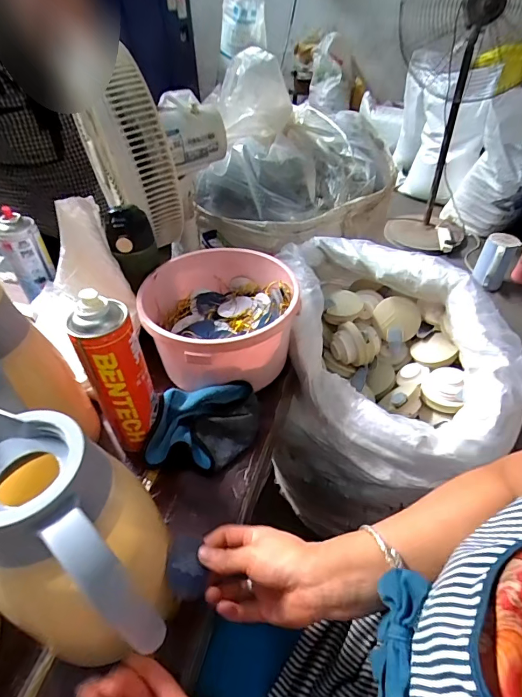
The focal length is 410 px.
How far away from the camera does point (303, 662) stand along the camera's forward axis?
0.429 metres

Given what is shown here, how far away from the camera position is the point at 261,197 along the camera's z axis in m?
0.924

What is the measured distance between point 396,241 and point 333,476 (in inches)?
70.64

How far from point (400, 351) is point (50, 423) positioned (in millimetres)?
665

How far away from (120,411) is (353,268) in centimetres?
53.9

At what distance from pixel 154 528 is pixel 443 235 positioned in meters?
2.187

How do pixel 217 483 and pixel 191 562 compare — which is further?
pixel 217 483

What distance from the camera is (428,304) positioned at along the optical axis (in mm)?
752

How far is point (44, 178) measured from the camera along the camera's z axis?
1077 millimetres

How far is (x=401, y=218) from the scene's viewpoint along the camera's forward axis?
91.36 inches

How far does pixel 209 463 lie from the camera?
0.512 m

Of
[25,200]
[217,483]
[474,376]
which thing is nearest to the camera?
[217,483]

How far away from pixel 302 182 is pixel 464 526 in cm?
83.6

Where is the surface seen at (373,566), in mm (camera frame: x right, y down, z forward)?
(94, 182, 341)

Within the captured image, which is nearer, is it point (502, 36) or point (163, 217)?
point (163, 217)

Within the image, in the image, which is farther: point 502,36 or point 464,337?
point 502,36

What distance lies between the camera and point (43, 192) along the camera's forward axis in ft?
3.623

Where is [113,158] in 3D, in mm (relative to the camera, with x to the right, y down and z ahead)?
(-229, -296, 635)

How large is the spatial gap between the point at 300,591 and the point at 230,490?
0.568ft

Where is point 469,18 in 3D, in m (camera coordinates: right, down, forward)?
(0.919, -1.453, 1.796)

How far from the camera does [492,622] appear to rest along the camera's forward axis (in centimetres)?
20.7

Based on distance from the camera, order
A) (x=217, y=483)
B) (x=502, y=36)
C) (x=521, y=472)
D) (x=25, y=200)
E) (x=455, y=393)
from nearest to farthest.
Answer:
(x=521, y=472)
(x=217, y=483)
(x=455, y=393)
(x=25, y=200)
(x=502, y=36)

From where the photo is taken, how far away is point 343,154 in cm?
103.0
